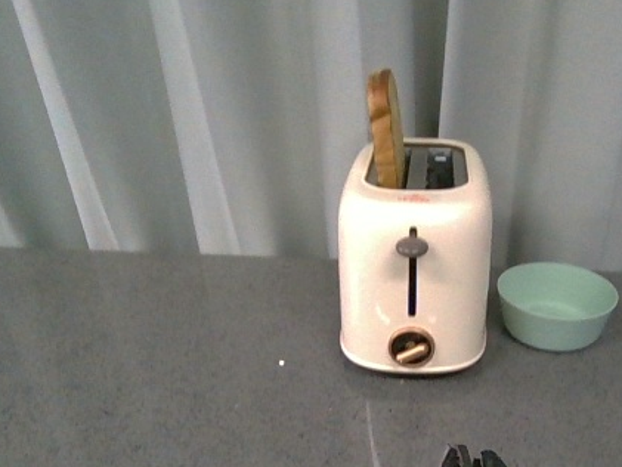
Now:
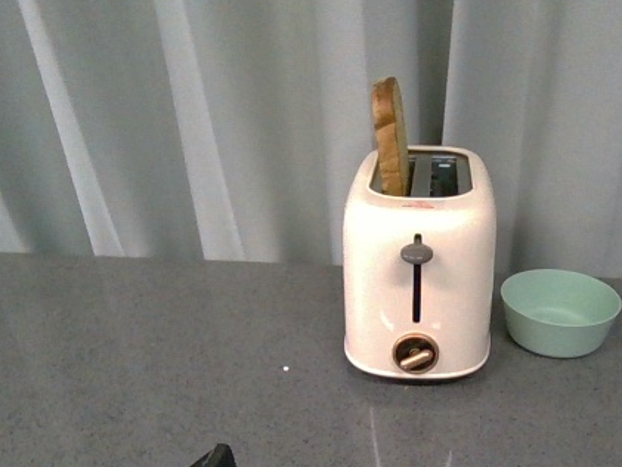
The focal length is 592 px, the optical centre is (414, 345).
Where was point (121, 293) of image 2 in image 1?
[117, 287]
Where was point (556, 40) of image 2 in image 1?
[552, 32]
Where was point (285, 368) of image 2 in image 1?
[281, 362]
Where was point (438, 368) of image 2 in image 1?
[433, 362]
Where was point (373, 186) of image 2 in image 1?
[368, 179]
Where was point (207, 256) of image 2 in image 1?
[203, 250]
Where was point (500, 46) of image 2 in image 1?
[496, 38]
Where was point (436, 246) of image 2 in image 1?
[431, 239]
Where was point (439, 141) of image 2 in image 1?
[435, 134]
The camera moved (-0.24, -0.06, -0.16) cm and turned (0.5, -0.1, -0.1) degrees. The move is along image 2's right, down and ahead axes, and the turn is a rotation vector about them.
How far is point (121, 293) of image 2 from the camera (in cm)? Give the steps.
Same point in image 1: (117, 287)
Lens distortion: small
Corrected for the turn = (117, 287) rotated by (-0.5, 0.1, 0.1) degrees = (119, 292)
Parallax in x = 119 - 121 = -2 px, too small to triangulate
Estimated depth: about 69.4 cm
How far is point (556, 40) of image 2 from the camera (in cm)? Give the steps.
Same point in image 1: (552, 32)
Lens distortion: small
Corrected for the turn = (552, 32) rotated by (-0.5, 0.1, 0.1) degrees = (553, 39)
Parallax in x = 553 - 556 = -3 px, too small to triangulate
Estimated depth: about 60.6 cm
